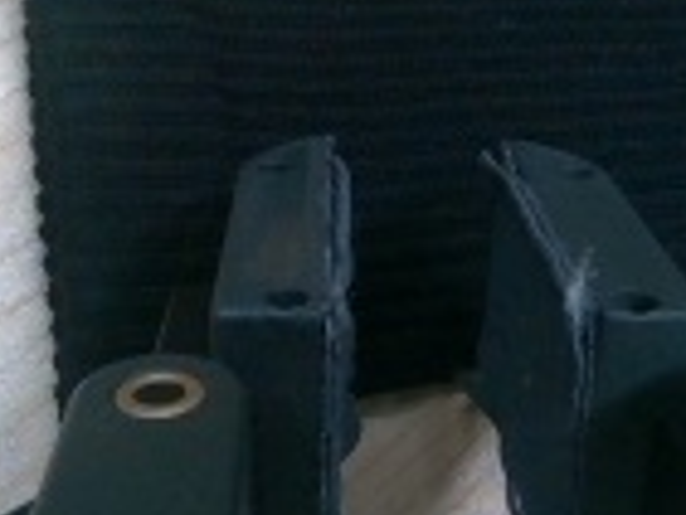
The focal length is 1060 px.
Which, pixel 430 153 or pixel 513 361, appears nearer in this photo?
pixel 513 361

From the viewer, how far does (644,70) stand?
0.422ft

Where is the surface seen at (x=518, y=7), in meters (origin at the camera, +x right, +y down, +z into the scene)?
(0.021, -0.031, 0.129)

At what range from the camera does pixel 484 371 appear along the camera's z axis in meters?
0.10

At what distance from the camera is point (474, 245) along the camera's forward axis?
0.344ft

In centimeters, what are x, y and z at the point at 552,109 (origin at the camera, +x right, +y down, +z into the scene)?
(2.3, -1.6, 11.7)

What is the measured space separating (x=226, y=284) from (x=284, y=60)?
0.04 metres

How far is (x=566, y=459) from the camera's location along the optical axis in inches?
2.96

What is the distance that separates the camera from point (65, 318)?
10.0 centimetres

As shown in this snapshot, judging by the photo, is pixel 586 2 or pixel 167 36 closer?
pixel 167 36

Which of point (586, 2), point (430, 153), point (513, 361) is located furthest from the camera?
point (586, 2)

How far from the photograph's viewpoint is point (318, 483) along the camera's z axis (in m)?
0.07

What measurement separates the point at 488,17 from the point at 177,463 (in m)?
0.08

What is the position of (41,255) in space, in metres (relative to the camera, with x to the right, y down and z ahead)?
(-0.030, 0.000, 0.104)

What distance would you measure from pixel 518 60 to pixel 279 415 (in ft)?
0.20

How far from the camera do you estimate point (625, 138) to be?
0.384 feet

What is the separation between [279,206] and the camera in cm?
8.4

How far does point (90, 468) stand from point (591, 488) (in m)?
0.04

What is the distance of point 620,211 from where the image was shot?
3.32 inches

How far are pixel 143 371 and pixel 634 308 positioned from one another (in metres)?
0.03

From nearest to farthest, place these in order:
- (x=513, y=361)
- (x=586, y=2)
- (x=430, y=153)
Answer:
1. (x=513, y=361)
2. (x=430, y=153)
3. (x=586, y=2)

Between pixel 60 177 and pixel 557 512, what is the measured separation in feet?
0.18

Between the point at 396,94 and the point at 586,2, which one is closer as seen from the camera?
the point at 396,94
